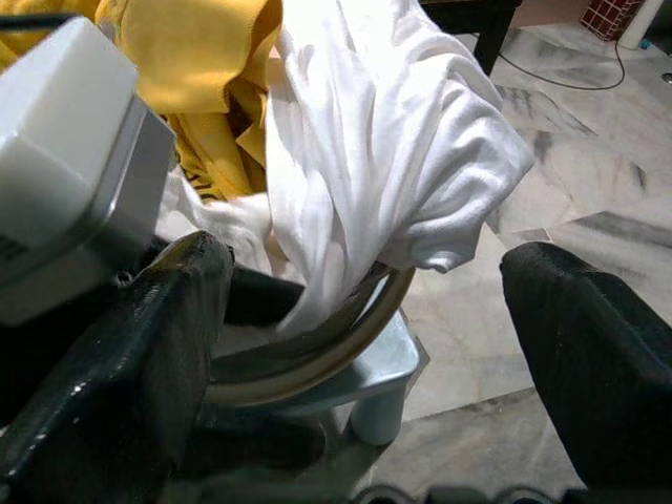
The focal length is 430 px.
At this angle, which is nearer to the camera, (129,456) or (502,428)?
(129,456)

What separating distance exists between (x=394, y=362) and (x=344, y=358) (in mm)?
186

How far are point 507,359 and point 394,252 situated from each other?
705 millimetres

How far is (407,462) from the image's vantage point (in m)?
0.700

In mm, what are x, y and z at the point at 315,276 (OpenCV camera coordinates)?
(-9, 13, 188)

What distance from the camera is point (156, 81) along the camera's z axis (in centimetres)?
21.9

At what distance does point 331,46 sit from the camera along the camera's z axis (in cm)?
20.9

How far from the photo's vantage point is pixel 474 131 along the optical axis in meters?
0.223

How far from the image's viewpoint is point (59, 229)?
67mm

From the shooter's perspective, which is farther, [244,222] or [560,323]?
[244,222]

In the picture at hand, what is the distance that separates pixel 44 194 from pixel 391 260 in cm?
17.8

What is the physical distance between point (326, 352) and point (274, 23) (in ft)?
0.714

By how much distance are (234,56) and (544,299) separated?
193 mm

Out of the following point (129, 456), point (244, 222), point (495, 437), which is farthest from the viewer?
point (495, 437)

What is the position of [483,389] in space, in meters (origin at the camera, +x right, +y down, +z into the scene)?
(0.273, 0.261, 0.785)

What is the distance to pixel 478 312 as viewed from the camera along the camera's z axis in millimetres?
877

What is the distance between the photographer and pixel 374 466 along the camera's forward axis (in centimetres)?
69.3

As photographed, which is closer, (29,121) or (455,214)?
(29,121)

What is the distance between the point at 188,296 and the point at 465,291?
34.77 inches

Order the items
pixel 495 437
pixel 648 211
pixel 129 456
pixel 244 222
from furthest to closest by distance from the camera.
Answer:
pixel 648 211, pixel 495 437, pixel 244 222, pixel 129 456

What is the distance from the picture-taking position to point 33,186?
0.207 feet

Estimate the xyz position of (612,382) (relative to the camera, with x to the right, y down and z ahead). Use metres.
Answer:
(0.042, 0.021, 0.065)

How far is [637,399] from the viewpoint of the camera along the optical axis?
0.060 m
